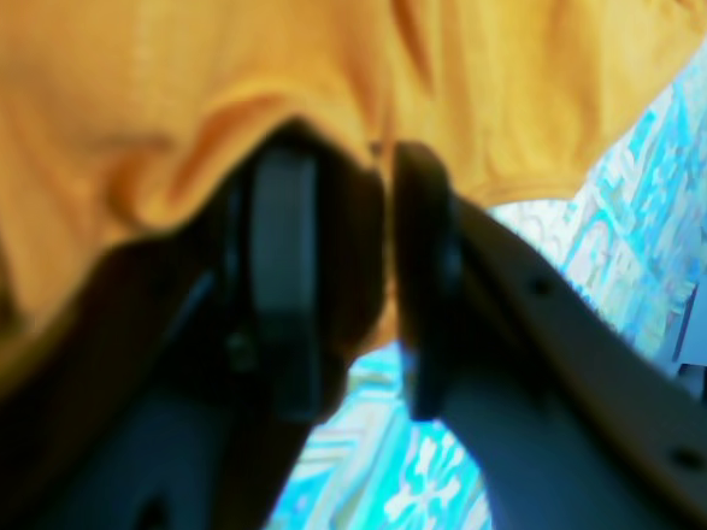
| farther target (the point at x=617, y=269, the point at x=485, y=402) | point at x=617, y=269 |
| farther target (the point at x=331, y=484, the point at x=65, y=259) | point at x=331, y=484 |
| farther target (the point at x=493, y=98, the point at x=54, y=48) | point at x=493, y=98 |
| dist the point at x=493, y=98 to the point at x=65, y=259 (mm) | 108 |
